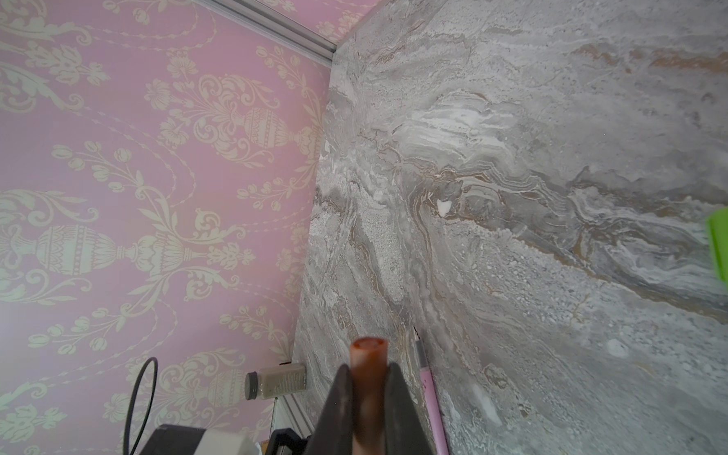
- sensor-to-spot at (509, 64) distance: 26 centimetres
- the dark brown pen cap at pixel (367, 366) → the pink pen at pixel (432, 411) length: 25 centimetres
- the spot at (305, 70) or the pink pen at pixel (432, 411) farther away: the spot at (305, 70)
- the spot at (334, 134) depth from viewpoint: 56 centimetres
